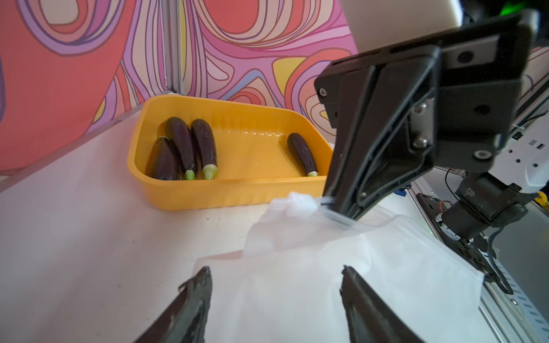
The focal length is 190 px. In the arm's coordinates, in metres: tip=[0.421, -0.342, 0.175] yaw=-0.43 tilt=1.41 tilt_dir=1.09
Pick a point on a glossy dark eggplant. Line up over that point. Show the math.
Glossy dark eggplant: pixel (178, 132)
Going straight down, the gripper lands: below the image
Error right in the image ~ -0.159 m
Error up in the image ~ 0.281 m
Image right, in the arm's axes = (cos(yaw), sin(yaw)) = (cos(-0.43), sin(-0.43)) = (0.909, -0.417)
Image up, in the arm's axes = (-sin(yaw), cos(yaw)) = (0.417, 0.909)
Move = error right * image right + error up * image up = -0.159 * (0.909, -0.417) + 0.281 * (0.417, 0.909) = (-0.027, 0.322) m
Target = tip + move = (0.421, -0.342) + (-0.027, 0.322) = (0.394, -0.020) m
Distance to move = sqrt((-0.027)**2 + 0.322**2) = 0.323 m
Lined up to begin with (within 0.02 m)? 0.323 >= 0.02, so no
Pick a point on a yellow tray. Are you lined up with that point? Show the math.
Yellow tray: pixel (258, 159)
Going straight down, the gripper lands: below the image
Error right in the image ~ 0.000 m
Error up in the image ~ 0.309 m
Image right, in the arm's axes = (cos(yaw), sin(yaw)) = (cos(-0.43), sin(-0.43)) = (0.909, -0.417)
Image up, in the arm's axes = (-sin(yaw), cos(yaw)) = (0.417, 0.909)
Move = error right * image right + error up * image up = 0.000 * (0.909, -0.417) + 0.309 * (0.417, 0.909) = (0.129, 0.281) m
Target = tip + move = (0.421, -0.342) + (0.129, 0.281) = (0.550, -0.061) m
Distance to move = sqrt(0.129**2 + 0.281**2) = 0.309 m
Lined up (within 0.02 m)? 0.309 >= 0.02, so no
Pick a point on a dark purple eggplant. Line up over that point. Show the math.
Dark purple eggplant: pixel (298, 145)
Going straight down, the gripper lands: below the image
Error right in the image ~ 0.087 m
Error up in the image ~ 0.346 m
Image right, in the arm's axes = (cos(yaw), sin(yaw)) = (cos(-0.43), sin(-0.43)) = (0.909, -0.417)
Image up, in the arm's axes = (-sin(yaw), cos(yaw)) = (0.417, 0.909)
Move = error right * image right + error up * image up = 0.087 * (0.909, -0.417) + 0.346 * (0.417, 0.909) = (0.223, 0.278) m
Target = tip + move = (0.421, -0.342) + (0.223, 0.278) = (0.644, -0.064) m
Distance to move = sqrt(0.223**2 + 0.278**2) = 0.356 m
Lined up to begin with (within 0.02 m)? 0.356 >= 0.02, so no
